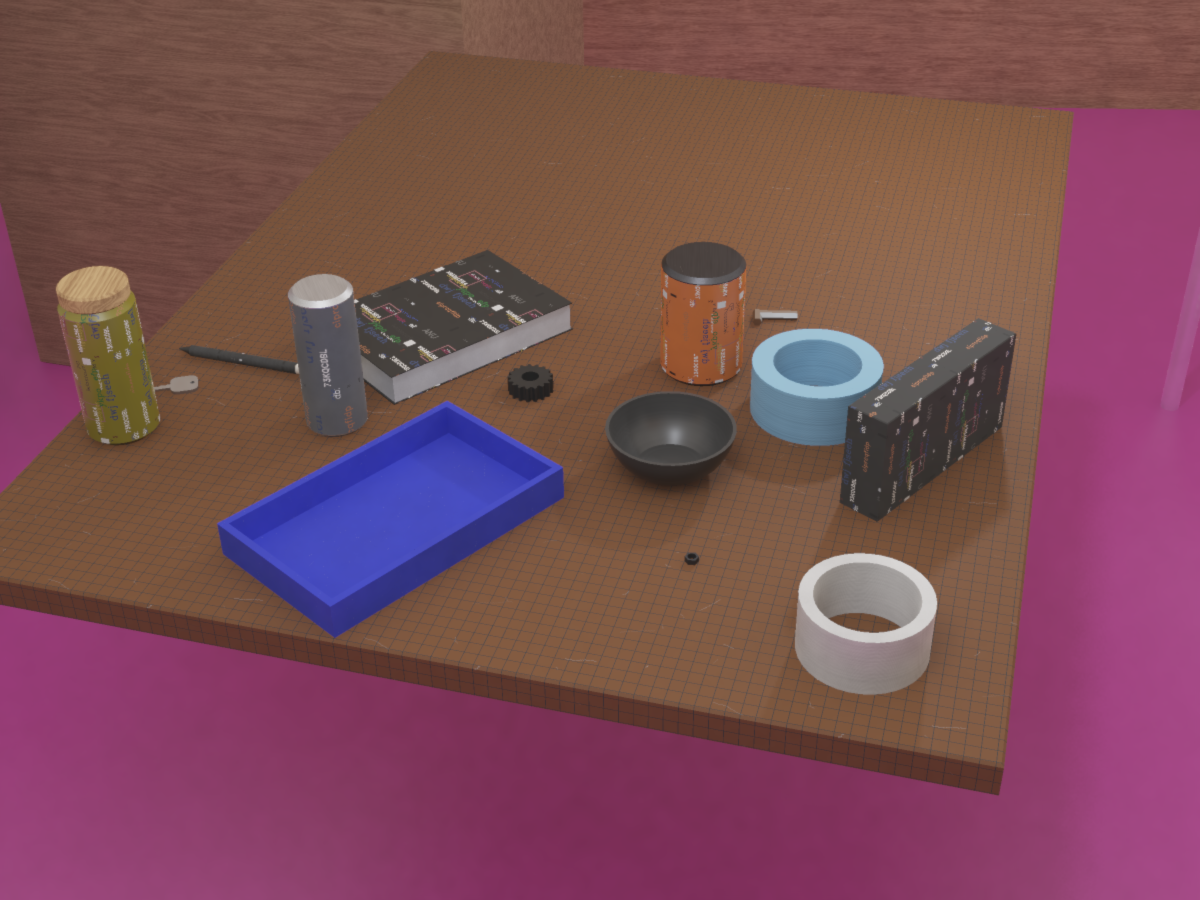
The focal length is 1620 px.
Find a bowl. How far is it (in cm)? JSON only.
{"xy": [670, 436], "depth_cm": 136.4}
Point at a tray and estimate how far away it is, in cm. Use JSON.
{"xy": [390, 516], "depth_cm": 128.9}
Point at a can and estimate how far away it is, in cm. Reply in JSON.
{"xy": [328, 354], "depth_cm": 133.4}
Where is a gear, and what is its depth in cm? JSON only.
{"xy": [530, 383], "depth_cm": 142.4}
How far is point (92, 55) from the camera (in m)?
2.322
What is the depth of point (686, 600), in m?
1.205
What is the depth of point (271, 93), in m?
2.276
